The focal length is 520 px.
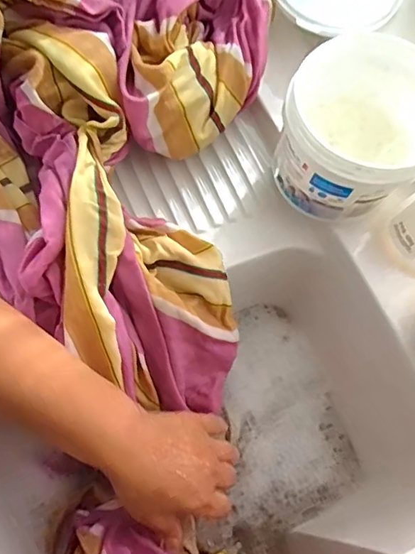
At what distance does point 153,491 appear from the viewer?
365 mm

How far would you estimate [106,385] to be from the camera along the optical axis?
1.195 ft

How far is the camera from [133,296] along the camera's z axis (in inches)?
16.16

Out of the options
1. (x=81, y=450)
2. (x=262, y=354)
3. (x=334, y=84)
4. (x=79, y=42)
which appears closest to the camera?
(x=81, y=450)

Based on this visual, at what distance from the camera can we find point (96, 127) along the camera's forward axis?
0.411m

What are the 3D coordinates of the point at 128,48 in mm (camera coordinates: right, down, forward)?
(-64, -178, 418)

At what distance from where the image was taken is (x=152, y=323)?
418 millimetres

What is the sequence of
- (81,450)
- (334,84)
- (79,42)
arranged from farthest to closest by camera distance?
1. (334,84)
2. (79,42)
3. (81,450)

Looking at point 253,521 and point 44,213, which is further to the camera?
point 253,521

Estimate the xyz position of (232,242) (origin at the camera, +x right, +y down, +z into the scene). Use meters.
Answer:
(0.021, -0.031, 0.497)

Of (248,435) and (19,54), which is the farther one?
(248,435)

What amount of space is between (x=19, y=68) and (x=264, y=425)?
0.398m

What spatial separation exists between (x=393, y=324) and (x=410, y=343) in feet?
0.067

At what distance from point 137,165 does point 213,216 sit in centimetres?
8.6

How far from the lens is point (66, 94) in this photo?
0.413 metres

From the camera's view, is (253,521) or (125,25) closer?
(125,25)

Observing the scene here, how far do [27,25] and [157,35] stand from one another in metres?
0.102

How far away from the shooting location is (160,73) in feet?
1.365

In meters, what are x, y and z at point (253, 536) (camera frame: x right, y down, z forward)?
(0.045, 0.259, 0.508)

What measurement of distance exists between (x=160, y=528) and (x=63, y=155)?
304mm

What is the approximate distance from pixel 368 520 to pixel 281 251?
254 mm

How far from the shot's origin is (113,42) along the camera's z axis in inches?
16.51

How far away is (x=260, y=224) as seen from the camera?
506mm
